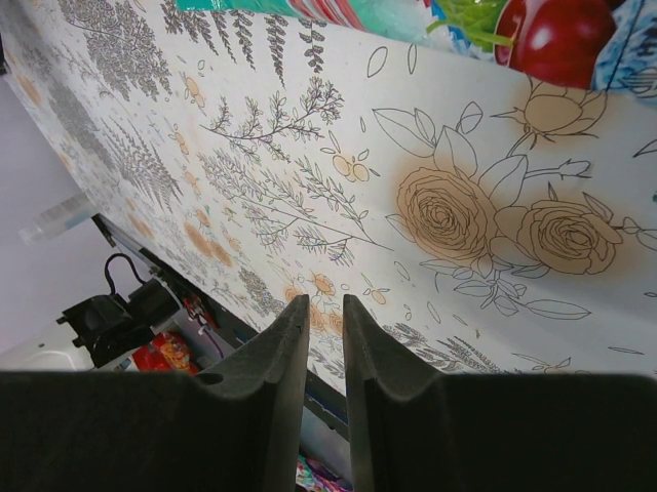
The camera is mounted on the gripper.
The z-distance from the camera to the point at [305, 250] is 23.8 centimeters.
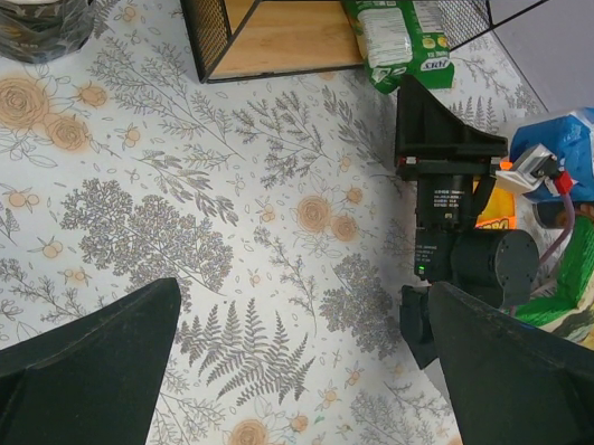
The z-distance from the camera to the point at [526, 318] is 52.7 centimeters.
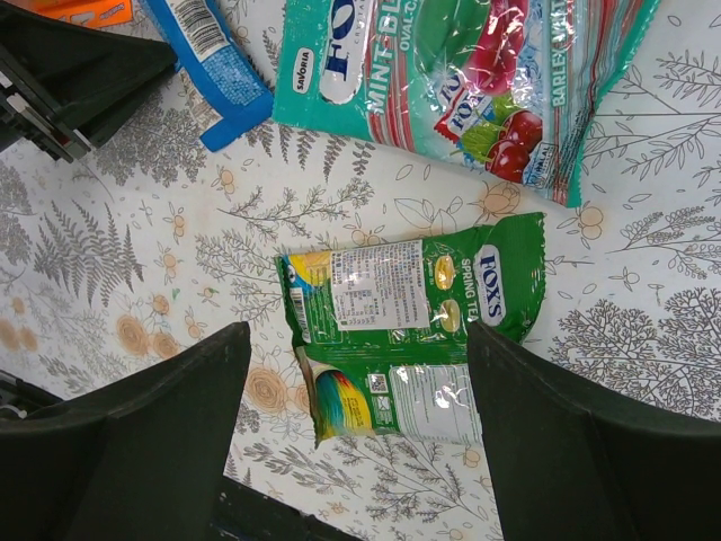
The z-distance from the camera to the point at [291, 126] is 27.3 centimeters.
